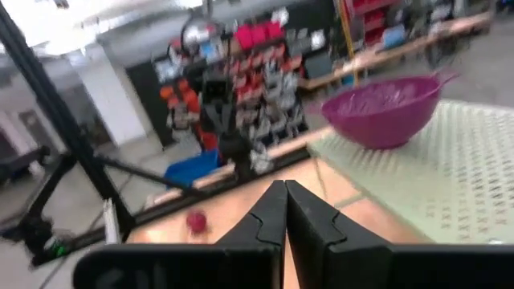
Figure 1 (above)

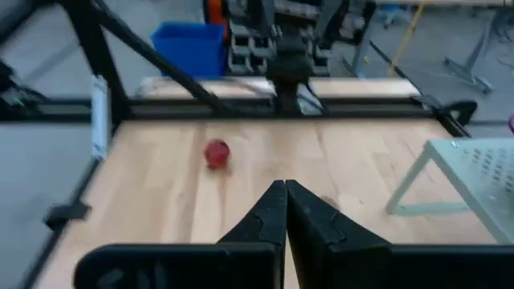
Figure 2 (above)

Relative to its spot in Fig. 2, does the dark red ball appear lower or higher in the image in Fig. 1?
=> lower
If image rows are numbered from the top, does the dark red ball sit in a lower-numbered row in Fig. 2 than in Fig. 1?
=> yes
